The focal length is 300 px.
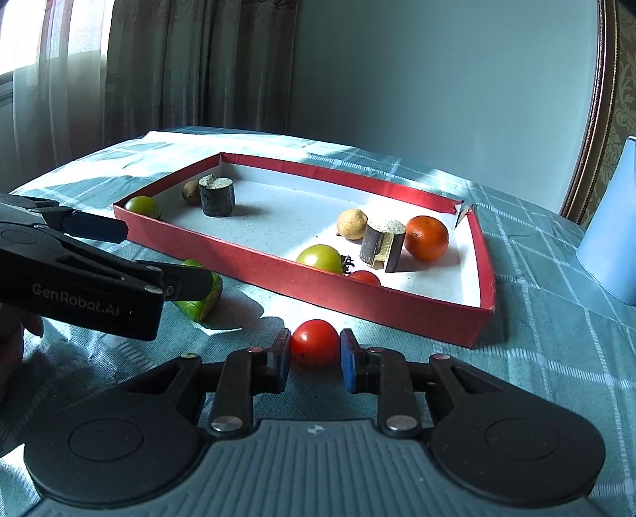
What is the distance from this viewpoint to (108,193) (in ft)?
1.033

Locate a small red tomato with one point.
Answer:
(365, 277)

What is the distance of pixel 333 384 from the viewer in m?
0.145

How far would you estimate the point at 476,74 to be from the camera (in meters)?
0.752

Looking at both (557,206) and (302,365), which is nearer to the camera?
(302,365)

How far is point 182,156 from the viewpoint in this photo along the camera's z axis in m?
0.447

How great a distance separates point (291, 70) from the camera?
1142 millimetres

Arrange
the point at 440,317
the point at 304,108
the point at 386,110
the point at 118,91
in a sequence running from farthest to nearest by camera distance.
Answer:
the point at 304,108
the point at 386,110
the point at 118,91
the point at 440,317

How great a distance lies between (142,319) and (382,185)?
0.963ft

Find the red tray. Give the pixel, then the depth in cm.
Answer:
[278, 271], 18.8 cm

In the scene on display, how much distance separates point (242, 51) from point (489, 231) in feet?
3.846

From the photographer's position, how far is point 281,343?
4.60 inches

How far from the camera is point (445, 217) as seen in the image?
0.315 m

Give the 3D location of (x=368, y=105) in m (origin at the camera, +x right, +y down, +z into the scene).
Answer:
(0.209, -0.634, 1.048)

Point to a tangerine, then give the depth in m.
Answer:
(427, 238), 0.241 m

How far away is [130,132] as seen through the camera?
0.802 meters

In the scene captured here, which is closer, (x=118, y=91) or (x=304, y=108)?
(x=118, y=91)

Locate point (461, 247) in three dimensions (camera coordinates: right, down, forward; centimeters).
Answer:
(14.9, -1.8, 27.6)

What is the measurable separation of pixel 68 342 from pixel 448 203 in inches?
14.71

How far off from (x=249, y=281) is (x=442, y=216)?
0.762 ft
